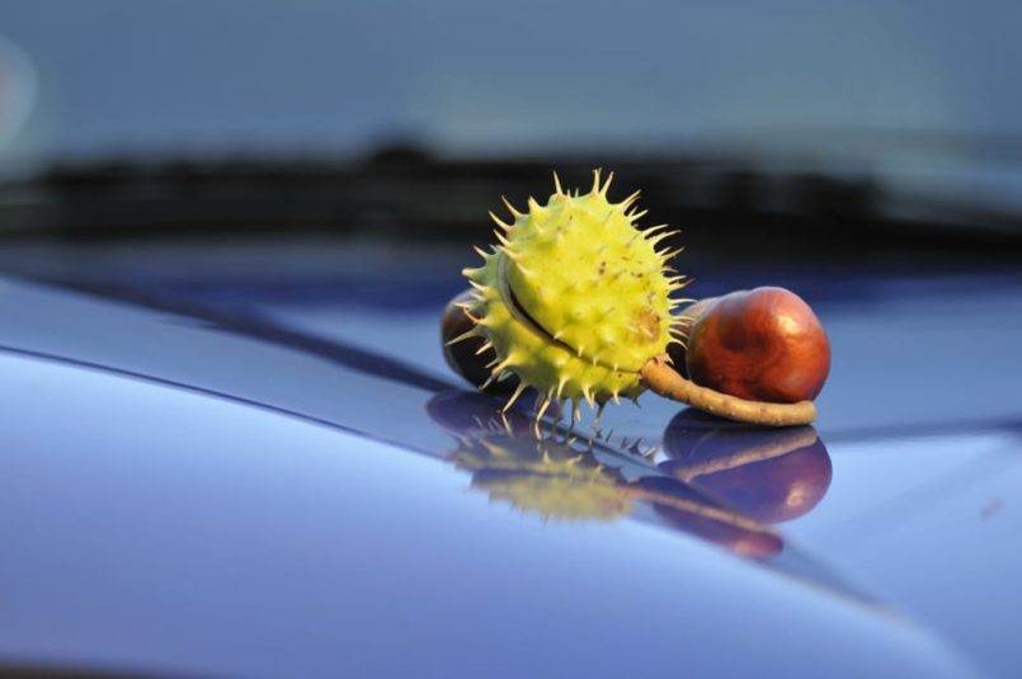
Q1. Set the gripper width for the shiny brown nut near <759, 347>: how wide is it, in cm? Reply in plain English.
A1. Around 3.4 cm across.

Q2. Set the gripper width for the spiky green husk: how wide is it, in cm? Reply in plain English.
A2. Around 5.4 cm across.

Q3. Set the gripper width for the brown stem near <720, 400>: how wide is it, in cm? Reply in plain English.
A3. Around 0.5 cm across.

